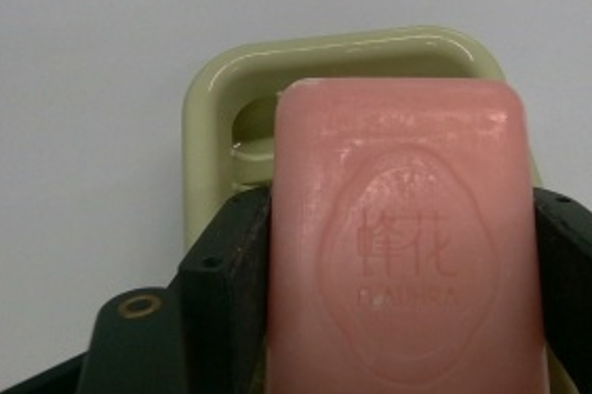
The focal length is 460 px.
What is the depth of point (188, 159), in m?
0.11
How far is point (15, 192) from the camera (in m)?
0.14
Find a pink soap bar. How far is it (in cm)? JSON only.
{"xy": [407, 348], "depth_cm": 7.8}
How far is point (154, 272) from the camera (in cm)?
13.1
